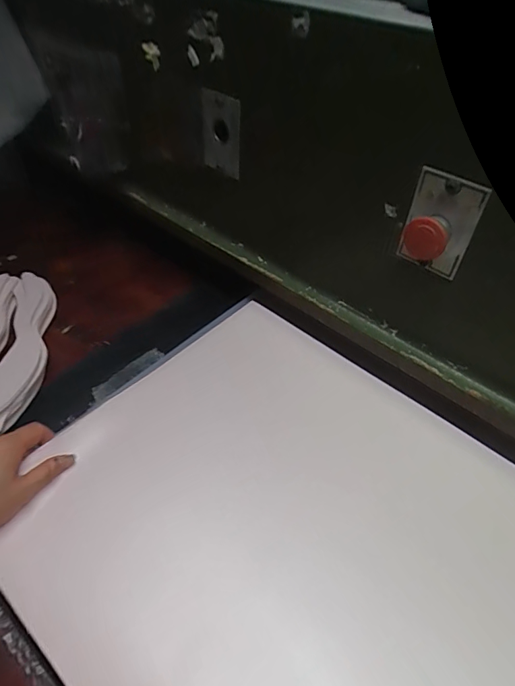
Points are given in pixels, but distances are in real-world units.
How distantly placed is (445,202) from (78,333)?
1.588ft

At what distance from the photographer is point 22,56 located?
45.5cm

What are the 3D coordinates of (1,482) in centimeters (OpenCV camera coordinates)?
(-21.7, 11.8, 37.3)

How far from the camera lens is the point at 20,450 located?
0.402 meters

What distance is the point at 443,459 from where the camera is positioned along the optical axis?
493 mm

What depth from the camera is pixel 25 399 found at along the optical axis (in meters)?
0.505

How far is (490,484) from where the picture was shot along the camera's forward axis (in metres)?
0.461

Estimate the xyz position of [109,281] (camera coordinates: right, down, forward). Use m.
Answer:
(-0.230, -0.096, 0.687)

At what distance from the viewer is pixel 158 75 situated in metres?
0.566

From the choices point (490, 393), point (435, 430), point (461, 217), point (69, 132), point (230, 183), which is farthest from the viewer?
point (69, 132)

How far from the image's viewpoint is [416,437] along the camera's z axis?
51.4 centimetres

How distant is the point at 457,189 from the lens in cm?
36.5

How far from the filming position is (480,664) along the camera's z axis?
0.389 metres

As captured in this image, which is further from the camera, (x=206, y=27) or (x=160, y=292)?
(x=160, y=292)

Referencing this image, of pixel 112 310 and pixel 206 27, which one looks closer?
pixel 206 27

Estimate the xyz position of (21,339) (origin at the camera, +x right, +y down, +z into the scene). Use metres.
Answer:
(-0.289, -0.004, 0.541)

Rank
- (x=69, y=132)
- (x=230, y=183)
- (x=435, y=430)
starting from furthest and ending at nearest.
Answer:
(x=69, y=132) > (x=230, y=183) > (x=435, y=430)

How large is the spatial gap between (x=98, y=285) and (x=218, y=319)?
21.6 cm

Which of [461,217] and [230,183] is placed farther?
[230,183]

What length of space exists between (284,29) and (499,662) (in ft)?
1.958

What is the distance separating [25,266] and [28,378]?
28.3 cm

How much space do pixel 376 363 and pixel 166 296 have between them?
32.8cm

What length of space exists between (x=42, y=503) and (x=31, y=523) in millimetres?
19
